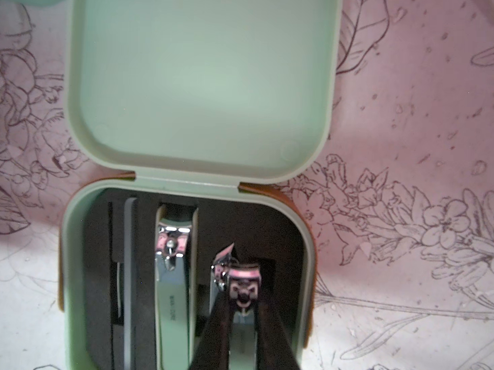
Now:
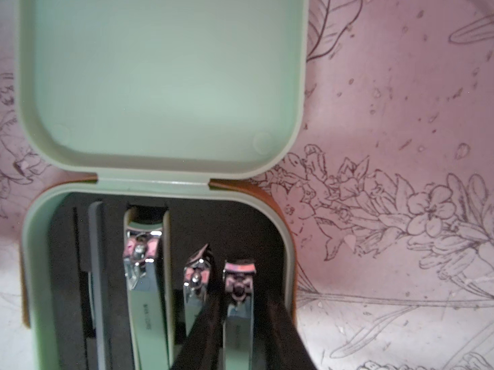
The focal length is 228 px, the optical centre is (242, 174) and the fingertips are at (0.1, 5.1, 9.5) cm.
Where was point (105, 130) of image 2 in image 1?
[141, 132]
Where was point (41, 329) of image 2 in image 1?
[72, 314]
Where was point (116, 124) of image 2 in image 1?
[152, 127]
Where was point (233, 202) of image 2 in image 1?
[260, 205]
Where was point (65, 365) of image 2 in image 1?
[92, 348]
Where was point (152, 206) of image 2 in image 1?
[182, 204]
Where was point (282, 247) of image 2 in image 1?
[303, 250]
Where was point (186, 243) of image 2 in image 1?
[213, 241]
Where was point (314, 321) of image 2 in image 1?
[327, 323]
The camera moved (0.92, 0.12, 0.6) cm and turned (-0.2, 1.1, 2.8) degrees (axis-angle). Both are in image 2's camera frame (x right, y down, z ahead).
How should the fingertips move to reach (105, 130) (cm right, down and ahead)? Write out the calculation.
Same point in image 1: (141, 132)
Lens distortion: small
With the camera's turn undone = (141, 132) rotated by (0.2, -1.1, -2.8) degrees = (134, 136)
Shift in x = 134 - 105 = 29 px
Pixels from centre = 134 - 242 = -108 px
Depth = (focal length × move right - pixels from centre × move ahead) / shift = (228 × 0.92 - (-108) × 0.6) / 29 = (209.76 - (-64.8)) / 29 = 274.56 / 29 = 9.5 cm
Right of the camera = (x - centre x) × depth / focal length = (105 - 242) × 9.5 / 228 = -5.7 cm
Down from the camera = (y - centre y) × depth / focal length = (130 - 174) × 9.5 / 228 = -1.8 cm
From the fingertips = (right, down, depth) - fingertips = (-5.7, -1.8, 9.5) - (0.1, 5.1, 9.5) = (-5.8, -6.9, 0.0) cm
Between the fingers? no
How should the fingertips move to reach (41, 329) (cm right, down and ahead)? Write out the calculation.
Same point in image 1: (72, 314)
Lens distortion: small
With the camera's turn undone = (72, 314) rotated by (0.2, -1.1, -2.8) degrees = (73, 323)
Shift in x = 73 - 41 = 32 px
Pixels from centre = 73 - 242 = -169 px
Depth = (focal length × move right - pixels from centre × move ahead) / shift = (228 × 0.92 - (-169) × 0.6) / 32 = (209.76 - (-101.4)) / 32 = 311.16 / 32 = 9.7 cm
Right of the camera ≈ -8.6 cm
Down from the camera ≈ 6.2 cm
From the fingertips = (right, down, depth) - fingertips = (-8.6, 6.2, 9.7) - (0.1, 5.1, 9.5) = (-8.7, 1.1, 0.2) cm
Between the fingers? no
